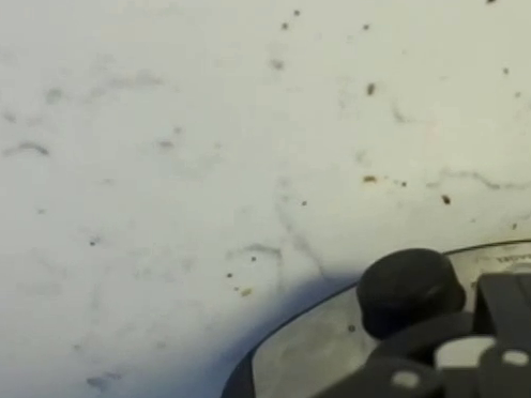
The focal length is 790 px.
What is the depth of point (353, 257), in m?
0.248
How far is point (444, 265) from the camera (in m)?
0.217
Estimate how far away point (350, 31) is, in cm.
21.3
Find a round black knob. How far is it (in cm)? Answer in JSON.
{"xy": [410, 286], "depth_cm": 20.9}
